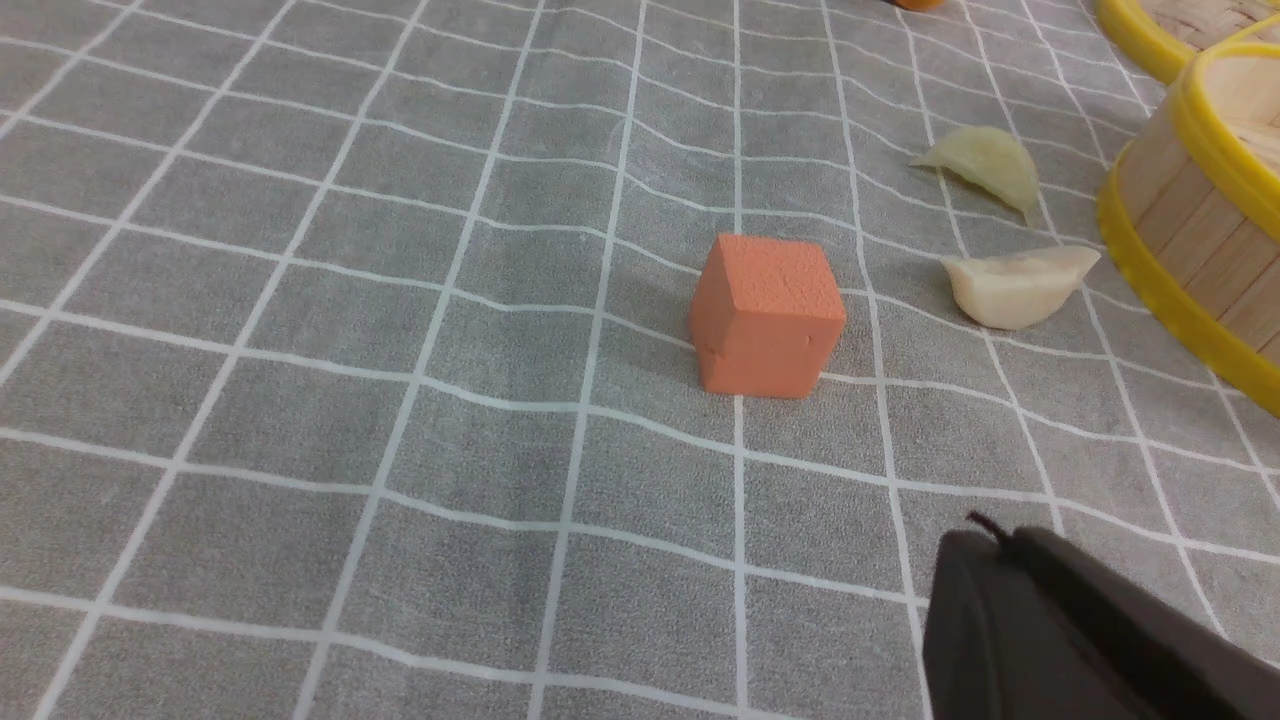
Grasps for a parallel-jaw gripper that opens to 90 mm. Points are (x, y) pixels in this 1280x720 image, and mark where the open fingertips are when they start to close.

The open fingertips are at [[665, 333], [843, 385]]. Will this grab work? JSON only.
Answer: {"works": true}

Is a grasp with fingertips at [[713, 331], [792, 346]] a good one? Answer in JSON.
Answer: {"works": false, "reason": "too_narrow"}

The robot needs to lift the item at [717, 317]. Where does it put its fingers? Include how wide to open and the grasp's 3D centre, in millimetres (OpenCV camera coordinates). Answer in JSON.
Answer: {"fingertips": [[653, 317], [849, 359]], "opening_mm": 64, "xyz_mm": [33, -10, 280]}

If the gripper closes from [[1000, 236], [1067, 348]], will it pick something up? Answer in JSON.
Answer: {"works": true}

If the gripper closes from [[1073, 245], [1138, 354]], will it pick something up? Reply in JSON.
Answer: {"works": false, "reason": "slips"}

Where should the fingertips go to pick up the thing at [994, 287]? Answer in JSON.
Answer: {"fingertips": [[996, 252], [1058, 335]]}

